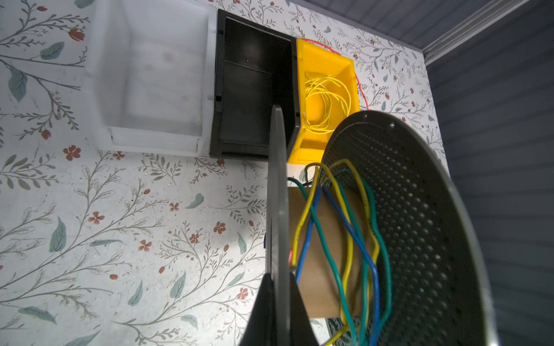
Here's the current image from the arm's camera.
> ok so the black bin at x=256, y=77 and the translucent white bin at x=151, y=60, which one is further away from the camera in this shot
the black bin
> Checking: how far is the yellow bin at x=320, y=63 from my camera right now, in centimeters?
34.4cm
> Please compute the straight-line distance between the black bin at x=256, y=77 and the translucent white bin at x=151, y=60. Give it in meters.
0.164m
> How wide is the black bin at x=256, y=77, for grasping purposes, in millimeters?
118mm
